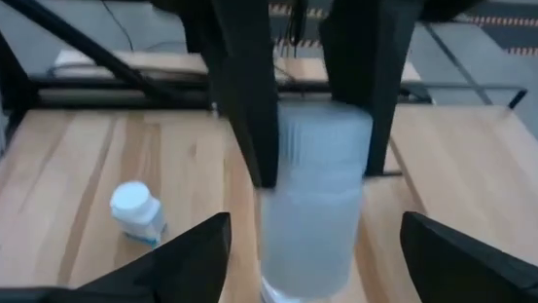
Prompt: Point the gripper at the bottle at x=312, y=209: going by the camera picture, up or down?
(1) up (2) down
Response: (1) up

